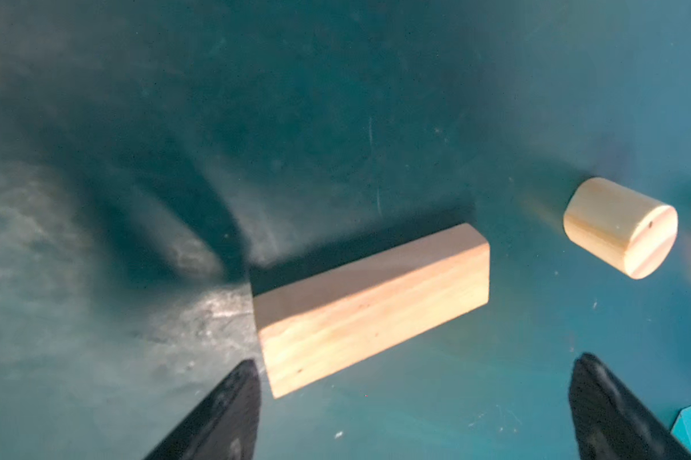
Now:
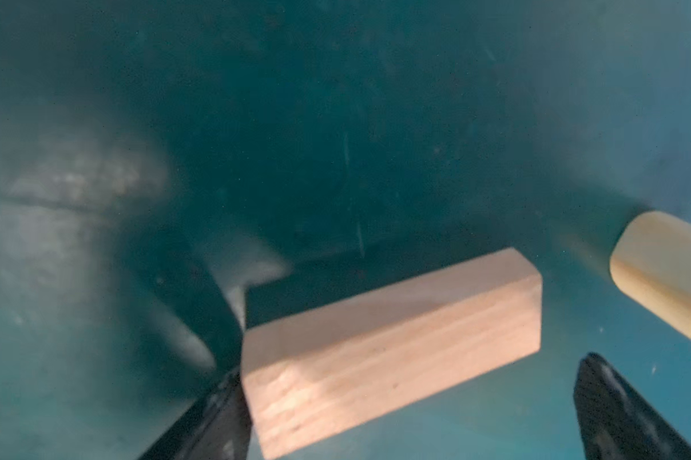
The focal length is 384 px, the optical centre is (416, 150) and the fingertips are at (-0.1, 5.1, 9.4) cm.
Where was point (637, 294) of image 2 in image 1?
[582, 240]
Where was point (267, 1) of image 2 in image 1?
[317, 14]
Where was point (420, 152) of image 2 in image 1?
[425, 132]
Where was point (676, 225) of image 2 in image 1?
[613, 187]
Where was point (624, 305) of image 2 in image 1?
[573, 250]
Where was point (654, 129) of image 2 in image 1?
[598, 113]
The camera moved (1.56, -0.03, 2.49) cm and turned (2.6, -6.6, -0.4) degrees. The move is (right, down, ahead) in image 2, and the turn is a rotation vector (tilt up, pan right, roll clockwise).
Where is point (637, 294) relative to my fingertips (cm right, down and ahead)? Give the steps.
In image 1: (582, 240)
Lens distortion: small, but non-square pixels can throw off triangulation
Depth ≈ 12.0 cm
Right of the camera ≈ 6.9 cm
Down from the camera ≈ 4.2 cm
From the fingertips = (right, down, depth) − fingertips = (6.9, 4.2, 12.0) − (-0.1, 5.1, 9.4) = (7.0, -0.9, 2.6) cm
Would closing now pinch that exact spot? no
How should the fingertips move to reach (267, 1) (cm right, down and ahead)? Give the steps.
In image 1: (317, 14)
Lens distortion: small
With the camera's turn undone = (317, 14) rotated by (-2.6, 6.6, 0.4) degrees = (365, 36)
Parallax in x = 365 − 267 = 98 px
Pixels from centre = 365 − 416 = -51 px
Depth = (focal length × move right − pixels from centre × move ahead) ÷ parallax = (384 × 1.56 − (-51) × 2.49) ÷ 98 = (599.04 − (-126.99)) ÷ 98 = 726.03 ÷ 98 = 7.4 cm
Right of the camera ≈ -2.9 cm
Down from the camera ≈ -2.7 cm
From the fingertips = (right, down, depth) − fingertips = (-2.9, -2.7, 7.4) − (-0.1, 5.1, 9.4) = (-2.8, -7.8, -2.0) cm
Would closing now pinch that exact spot? no
